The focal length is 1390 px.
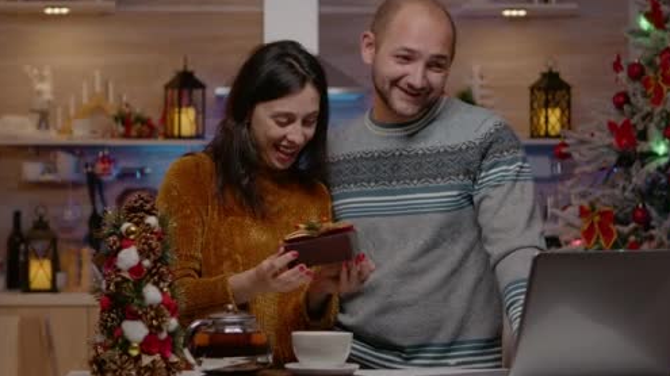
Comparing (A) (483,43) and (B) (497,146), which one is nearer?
(B) (497,146)

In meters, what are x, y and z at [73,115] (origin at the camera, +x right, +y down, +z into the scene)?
(-1.21, -0.34, 6.41)

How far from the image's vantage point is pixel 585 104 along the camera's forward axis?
659cm

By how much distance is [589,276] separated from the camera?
2044 millimetres

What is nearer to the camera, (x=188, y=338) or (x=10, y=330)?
(x=188, y=338)

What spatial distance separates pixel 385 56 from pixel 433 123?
174mm

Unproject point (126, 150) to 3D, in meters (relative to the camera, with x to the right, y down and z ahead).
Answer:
(-0.98, -0.17, 6.49)

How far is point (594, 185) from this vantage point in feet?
19.3

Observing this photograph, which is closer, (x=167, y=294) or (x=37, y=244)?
(x=167, y=294)

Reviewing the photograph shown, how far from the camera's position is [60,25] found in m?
6.47

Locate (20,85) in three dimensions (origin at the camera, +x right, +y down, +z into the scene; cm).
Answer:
(-147, -48, 648)

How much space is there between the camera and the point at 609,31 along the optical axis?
21.8 feet

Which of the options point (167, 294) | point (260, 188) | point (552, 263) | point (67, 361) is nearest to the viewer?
point (552, 263)

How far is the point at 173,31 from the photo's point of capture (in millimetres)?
6483

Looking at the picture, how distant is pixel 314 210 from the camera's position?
2.81 meters

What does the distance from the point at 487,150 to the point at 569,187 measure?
11.0 ft

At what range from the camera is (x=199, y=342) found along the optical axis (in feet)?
7.30

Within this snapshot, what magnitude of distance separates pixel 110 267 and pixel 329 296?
530mm

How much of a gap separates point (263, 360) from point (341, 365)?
13 cm

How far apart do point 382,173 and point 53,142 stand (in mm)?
3701

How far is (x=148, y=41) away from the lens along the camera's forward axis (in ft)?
21.3

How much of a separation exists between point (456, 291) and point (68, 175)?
3.94 meters

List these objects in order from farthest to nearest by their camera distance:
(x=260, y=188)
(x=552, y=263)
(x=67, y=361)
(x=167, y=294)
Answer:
(x=67, y=361), (x=260, y=188), (x=167, y=294), (x=552, y=263)
